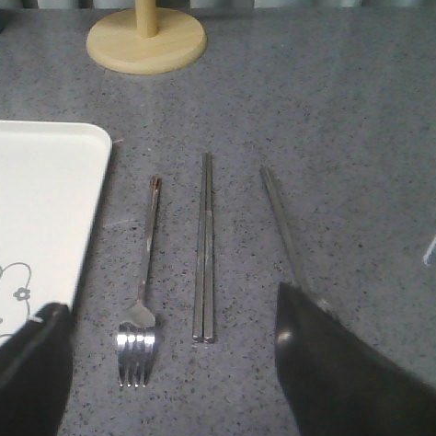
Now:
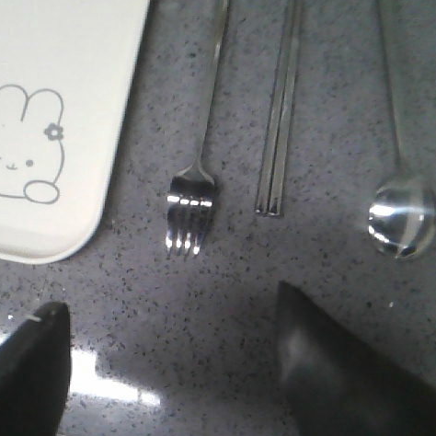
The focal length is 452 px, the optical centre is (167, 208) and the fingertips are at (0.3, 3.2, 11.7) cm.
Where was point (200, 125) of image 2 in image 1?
[142, 275]
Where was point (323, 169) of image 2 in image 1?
[244, 300]
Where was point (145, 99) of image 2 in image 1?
[98, 262]
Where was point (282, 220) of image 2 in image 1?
[217, 344]
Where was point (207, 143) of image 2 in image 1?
[149, 289]
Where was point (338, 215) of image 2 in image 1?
[262, 335]
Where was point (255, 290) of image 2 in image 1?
[201, 409]
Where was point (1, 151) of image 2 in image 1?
out of view
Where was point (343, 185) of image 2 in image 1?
[262, 310]
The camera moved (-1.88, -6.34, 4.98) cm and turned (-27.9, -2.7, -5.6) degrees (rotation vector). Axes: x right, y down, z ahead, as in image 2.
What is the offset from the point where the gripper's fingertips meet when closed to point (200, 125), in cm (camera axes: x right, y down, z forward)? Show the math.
Same point in image 1: (142, 275)
Lens distortion: small
Corrected for the turn = (142, 275) rotated by (27.9, 2.7, 5.6) degrees = (168, 47)
Parallax in y = 47 - 125 = -78 px
Pixels from centre = 47 - 208 = -161 px
Depth = (focal length * move down - pixels from centre * move ahead) / parallax = (452 * (-6.34) - (-161) * 4.98) / (-78) = (-2865.68 - (-801.78)) / (-78) = -2063.9 / (-78) = 26.5 cm
Right of the camera = (x - centre x) * depth / focal length = (200 - 167) * 26.5 / 452 = 1.9 cm
Down from the camera = (y - centre y) * depth / focal length = (125 - 208) * 26.5 / 452 = -4.9 cm
From the fingertips = (right, down, depth) - fingertips = (1.9, -4.9, 26.5) - (0.3, 3.2, 11.7) = (1.6, -8.1, 14.8) cm
Would closing now pinch that exact spot? no
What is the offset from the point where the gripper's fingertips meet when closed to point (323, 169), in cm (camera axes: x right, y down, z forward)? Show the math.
Same point in image 1: (244, 300)
Lens distortion: small
Corrected for the turn = (244, 300) rotated by (27.9, 2.7, 5.6) degrees = (270, 84)
Parallax in y = 84 - 169 = -85 px
Pixels from centre = 84 - 208 = -124 px
Depth = (focal length * move down - pixels from centre * move ahead) / parallax = (452 * (-6.34) - (-124) * 4.98) / (-85) = (-2865.68 - (-617.52)) / (-85) = -2248.16 / (-85) = 26.4 cm
Right of the camera = (x - centre x) * depth / focal length = (323 - 167) * 26.4 / 452 = 9.1 cm
Down from the camera = (y - centre y) * depth / focal length = (169 - 208) * 26.4 / 452 = -2.3 cm
From the fingertips = (right, down, depth) - fingertips = (9.1, -2.3, 26.4) - (0.3, 3.2, 11.7) = (8.8, -5.5, 14.7) cm
Would closing now pinch that exact spot? no
